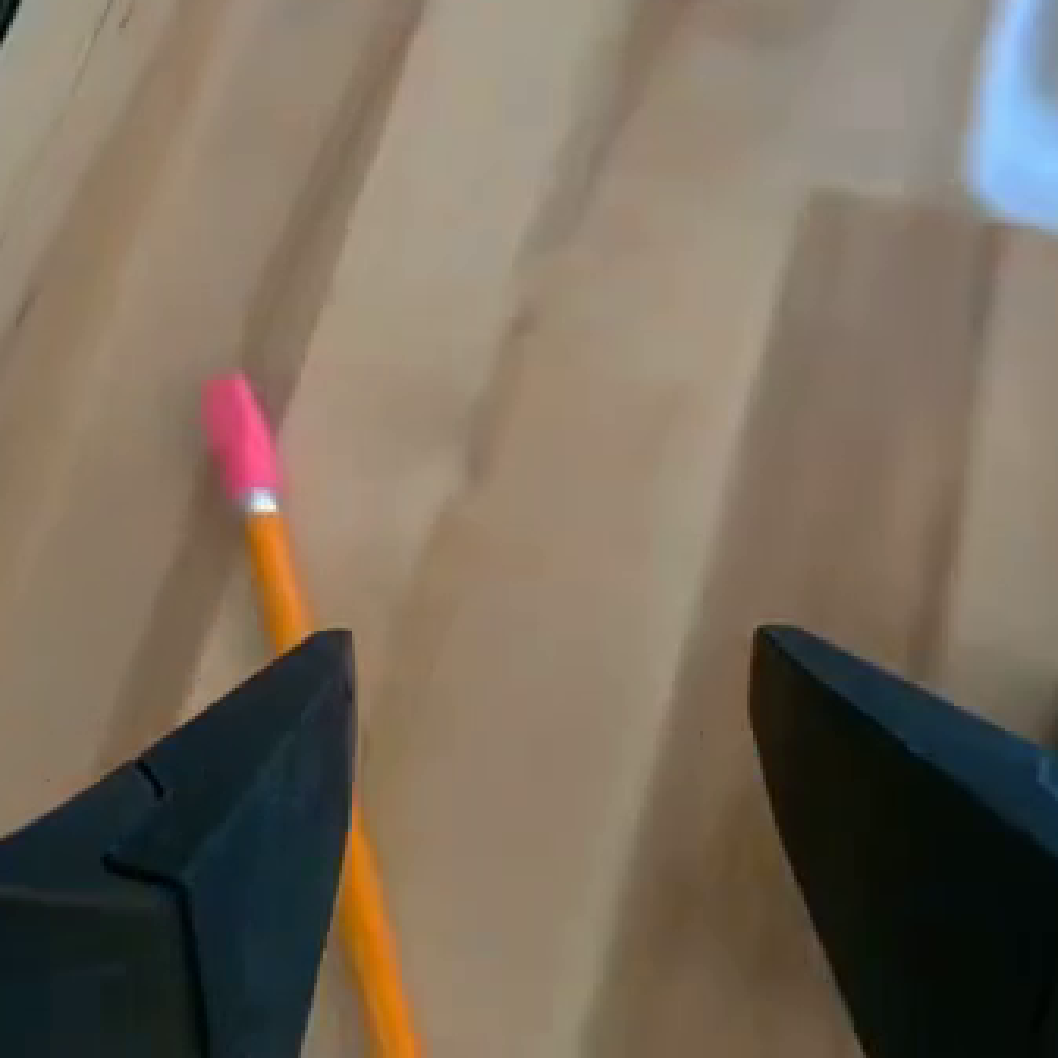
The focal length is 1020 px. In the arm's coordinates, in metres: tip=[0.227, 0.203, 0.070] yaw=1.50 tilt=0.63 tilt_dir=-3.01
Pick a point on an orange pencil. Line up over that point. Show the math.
Orange pencil: at (240, 431)
Spot straight below the gripper: (589, 708)
Error right in the image ≈ -0.069 m
Error up in the image ≈ 0.055 m
Image right, in the arm's axes = (cos(yaw), sin(yaw)) = (cos(1.50), sin(1.50)) = (0.071, 0.997)
Image up, in the arm's axes = (-sin(yaw), cos(yaw)) = (-0.997, 0.071)
Move = error right * image right + error up * image up = -0.069 * (0.071, 0.997) + 0.055 * (-0.997, 0.071) = (-0.060, -0.065) m
Target = tip + move = (0.227, 0.203) + (-0.060, -0.065) = (0.167, 0.138) m
Length of the move = sqrt((-0.060)^2 + (-0.065)^2) = 0.088 m
Lined up before moving (within 0.02 m)? 0.088 >= 0.02, so no
